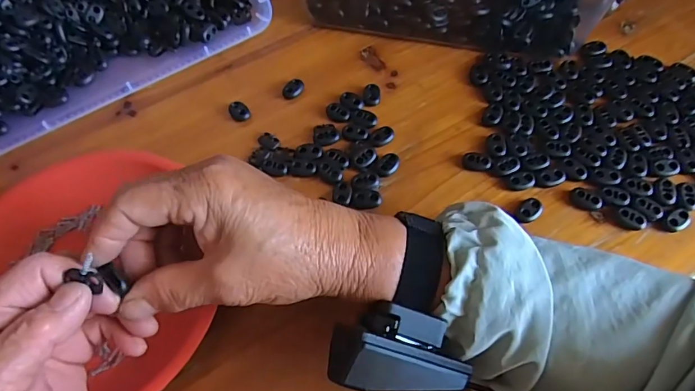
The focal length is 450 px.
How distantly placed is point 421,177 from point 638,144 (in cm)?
17.0

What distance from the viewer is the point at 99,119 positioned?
0.397 meters

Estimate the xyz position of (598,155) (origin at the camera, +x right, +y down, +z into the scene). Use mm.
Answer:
(195, -31, 345)

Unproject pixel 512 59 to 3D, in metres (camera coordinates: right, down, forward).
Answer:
(0.147, -0.121, 0.395)

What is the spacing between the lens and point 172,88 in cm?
41.4

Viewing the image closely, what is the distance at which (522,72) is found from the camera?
15.27 inches

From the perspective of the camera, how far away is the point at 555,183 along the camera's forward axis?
0.339 m

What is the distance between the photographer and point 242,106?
15.24 inches

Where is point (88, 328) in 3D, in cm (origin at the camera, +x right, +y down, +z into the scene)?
(-14.4, 7.4, 24.9)

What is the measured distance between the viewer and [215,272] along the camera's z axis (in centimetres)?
21.0

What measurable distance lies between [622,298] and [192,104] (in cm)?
35.8

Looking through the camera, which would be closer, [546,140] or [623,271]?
[623,271]

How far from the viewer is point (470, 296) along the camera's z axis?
0.746ft

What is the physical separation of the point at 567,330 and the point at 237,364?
0.656 feet

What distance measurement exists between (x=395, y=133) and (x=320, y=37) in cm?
13.5

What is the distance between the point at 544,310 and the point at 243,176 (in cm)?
16.4

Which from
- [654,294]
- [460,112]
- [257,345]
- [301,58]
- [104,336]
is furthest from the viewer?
[301,58]

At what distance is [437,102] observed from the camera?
1.262ft

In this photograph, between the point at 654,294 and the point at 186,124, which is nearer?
the point at 654,294

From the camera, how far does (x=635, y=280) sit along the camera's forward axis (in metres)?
0.233

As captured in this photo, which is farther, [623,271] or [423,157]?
[423,157]

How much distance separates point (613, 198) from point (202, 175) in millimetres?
290

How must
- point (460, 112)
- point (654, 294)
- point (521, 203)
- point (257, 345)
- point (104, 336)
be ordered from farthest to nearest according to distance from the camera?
point (460, 112) > point (521, 203) > point (257, 345) > point (104, 336) > point (654, 294)
